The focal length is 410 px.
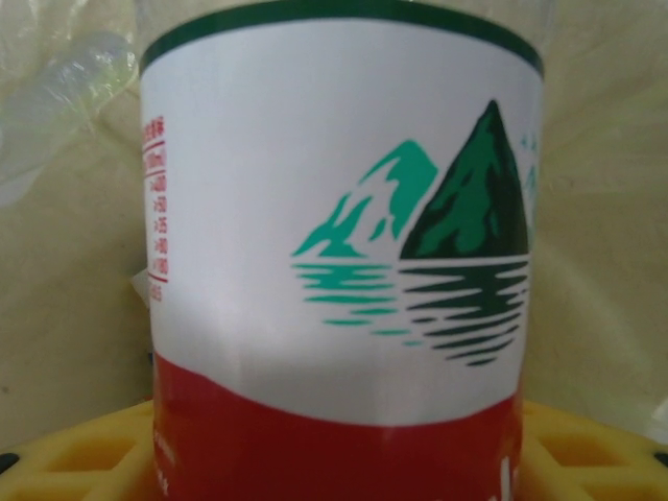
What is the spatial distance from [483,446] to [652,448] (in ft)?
0.10

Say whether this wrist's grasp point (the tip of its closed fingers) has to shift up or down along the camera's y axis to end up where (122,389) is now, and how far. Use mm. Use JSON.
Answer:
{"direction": "down", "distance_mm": 40}

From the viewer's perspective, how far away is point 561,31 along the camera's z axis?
0.434 ft

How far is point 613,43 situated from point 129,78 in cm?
17.7

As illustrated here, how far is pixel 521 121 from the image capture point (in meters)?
0.06

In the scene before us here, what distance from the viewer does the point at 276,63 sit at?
52mm

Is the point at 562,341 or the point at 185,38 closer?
the point at 185,38

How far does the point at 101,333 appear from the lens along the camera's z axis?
0.725 feet

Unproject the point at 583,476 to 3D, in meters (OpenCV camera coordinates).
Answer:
(0.036, 0.032, 0.058)

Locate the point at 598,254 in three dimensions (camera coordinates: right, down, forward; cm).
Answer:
(9.7, 0.0, 14.9)

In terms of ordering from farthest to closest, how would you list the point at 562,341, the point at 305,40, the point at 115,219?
the point at 115,219 → the point at 562,341 → the point at 305,40

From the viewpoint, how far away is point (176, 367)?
6.1cm

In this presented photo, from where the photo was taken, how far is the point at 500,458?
62 mm

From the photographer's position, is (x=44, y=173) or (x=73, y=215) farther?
(x=73, y=215)

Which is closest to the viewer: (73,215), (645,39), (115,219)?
(645,39)

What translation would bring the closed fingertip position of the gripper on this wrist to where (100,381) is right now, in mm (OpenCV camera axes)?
(-124, 32, 122)

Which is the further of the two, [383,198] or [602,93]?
[602,93]

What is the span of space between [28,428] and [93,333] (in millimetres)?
56

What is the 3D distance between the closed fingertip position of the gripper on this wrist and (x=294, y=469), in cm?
4.0

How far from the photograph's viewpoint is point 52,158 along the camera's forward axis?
0.559 ft

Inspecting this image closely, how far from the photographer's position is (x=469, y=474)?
0.06m

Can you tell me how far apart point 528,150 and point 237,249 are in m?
0.05

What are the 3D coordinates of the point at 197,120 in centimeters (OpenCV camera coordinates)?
(-1.8, -1.8, 5.5)

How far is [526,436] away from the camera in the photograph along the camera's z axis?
6.8 centimetres

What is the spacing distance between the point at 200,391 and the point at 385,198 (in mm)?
37

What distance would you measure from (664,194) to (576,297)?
5.1 cm

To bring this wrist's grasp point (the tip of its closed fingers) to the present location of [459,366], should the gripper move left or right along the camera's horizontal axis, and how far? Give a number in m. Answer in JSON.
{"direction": "right", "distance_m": 0.017}
